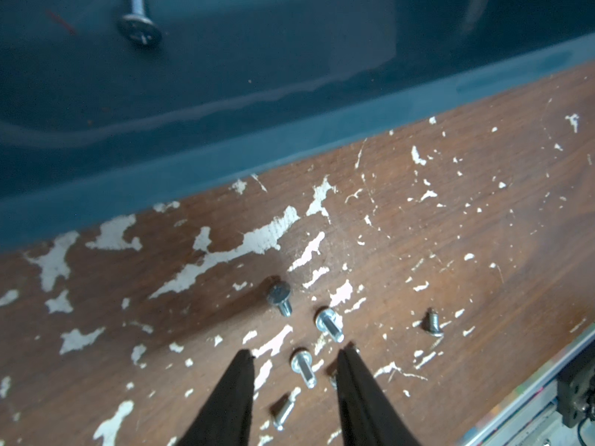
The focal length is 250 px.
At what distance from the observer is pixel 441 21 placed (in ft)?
0.379

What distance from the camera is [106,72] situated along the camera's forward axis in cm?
7.7

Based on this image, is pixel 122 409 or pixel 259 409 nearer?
pixel 122 409

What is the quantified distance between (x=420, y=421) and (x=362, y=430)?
15.9 centimetres

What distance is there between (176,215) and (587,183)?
0.954 ft

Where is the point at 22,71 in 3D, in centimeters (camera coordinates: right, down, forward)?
(-8.0, -4.1, 7.0)

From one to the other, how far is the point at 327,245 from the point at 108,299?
9.3cm

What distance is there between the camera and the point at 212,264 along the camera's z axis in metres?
0.105

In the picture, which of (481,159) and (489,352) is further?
(489,352)

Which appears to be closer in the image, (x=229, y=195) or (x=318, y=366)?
(x=229, y=195)

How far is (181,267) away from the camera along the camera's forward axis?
3.95 inches

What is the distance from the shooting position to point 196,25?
8.3 cm

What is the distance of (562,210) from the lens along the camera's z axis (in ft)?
0.633

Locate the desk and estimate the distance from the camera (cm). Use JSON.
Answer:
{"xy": [473, 232], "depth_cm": 16.1}

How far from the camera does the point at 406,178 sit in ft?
0.434

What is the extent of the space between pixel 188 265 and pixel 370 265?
0.091 meters

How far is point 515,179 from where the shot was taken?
165mm

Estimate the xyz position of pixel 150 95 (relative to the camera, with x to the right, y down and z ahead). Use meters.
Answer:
(-0.050, -0.040, 0.082)
